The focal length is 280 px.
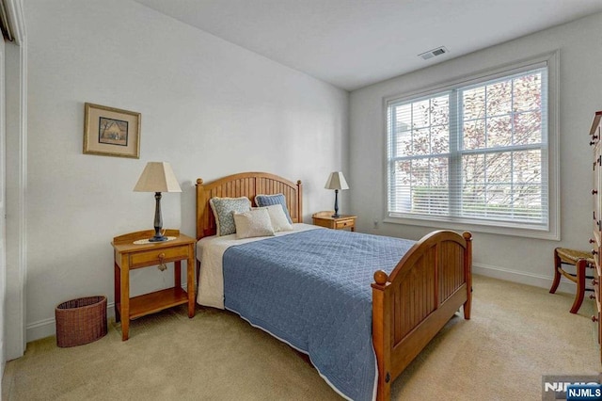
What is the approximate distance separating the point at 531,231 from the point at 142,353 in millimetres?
3952

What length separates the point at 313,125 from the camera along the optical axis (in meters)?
4.23

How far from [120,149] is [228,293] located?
5.15 ft

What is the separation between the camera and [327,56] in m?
3.53

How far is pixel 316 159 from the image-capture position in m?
4.29

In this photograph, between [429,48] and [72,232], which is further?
[429,48]

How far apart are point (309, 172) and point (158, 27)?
2.49 metres

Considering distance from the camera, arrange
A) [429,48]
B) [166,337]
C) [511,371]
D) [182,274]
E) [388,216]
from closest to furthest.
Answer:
[511,371] < [166,337] < [182,274] < [429,48] < [388,216]

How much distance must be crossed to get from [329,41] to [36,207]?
3.18m

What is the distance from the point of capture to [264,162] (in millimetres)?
3582

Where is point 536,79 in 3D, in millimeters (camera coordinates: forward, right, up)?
(3086, 2641, 1355)

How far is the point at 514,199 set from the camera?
325 centimetres

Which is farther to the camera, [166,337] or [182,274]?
[182,274]

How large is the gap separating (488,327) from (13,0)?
12.3 ft

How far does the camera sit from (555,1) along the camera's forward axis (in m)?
2.51

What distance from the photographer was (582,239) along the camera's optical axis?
283cm

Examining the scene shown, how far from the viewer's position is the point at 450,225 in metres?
3.75

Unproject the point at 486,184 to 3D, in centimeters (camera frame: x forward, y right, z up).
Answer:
(345, 232, 19)

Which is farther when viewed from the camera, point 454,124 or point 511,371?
point 454,124

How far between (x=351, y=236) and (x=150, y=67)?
2.53m

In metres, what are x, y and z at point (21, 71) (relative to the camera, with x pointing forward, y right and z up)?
(1.86, -1.89, 0.87)

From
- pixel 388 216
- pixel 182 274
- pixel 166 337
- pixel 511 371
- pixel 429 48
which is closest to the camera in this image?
pixel 511 371

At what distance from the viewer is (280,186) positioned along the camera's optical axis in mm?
3705
